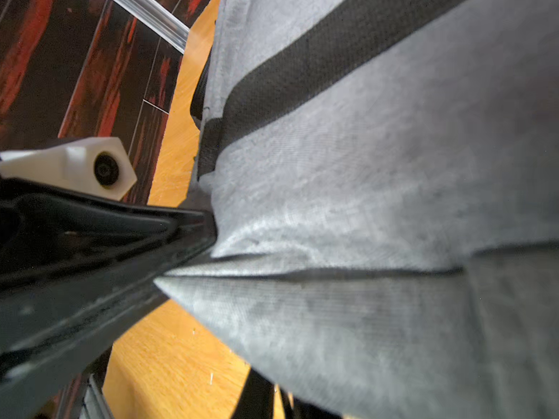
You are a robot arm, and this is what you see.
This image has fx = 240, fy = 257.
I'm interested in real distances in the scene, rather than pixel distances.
[request] Please determine how far apart point <208, 371> and point <56, 321> are.
[reply] The distance from point <208, 371> to point <56, 321> is 0.187 m.
[request] From where this photo was taken, how far away is point <280, 193>?
[reply] The camera is separated from point <280, 193> by 0.066 m.
[request] In the actual world, point <280, 193> is how far from point <318, 90>?
[reply] The distance separating point <280, 193> and point <318, 90> is roughly 0.034 m.
[request] Please estimate how far point <140, 149> lies from point <184, 368>.
[reply] A string stretched from point <140, 149> to point <184, 368> would measure 0.472 m.
[request] How far does the camera sit from point <56, 321>?
[reply] Point <56, 321> sits 0.067 m from the camera.
[request] how far away is point <318, 90> from the camera in this shot
[reply] The z-distance from the camera to point <318, 90> is 0.075 m.
[request] Find the depth of point <140, 149>.
[reply] Looking through the camera, point <140, 149> is about 0.550 m away.
[request] Depth-wise, which is further back, point <208, 371> or point <384, 40>?
[reply] Measured from the camera, the farther of point <208, 371> and point <384, 40> is point <208, 371>.
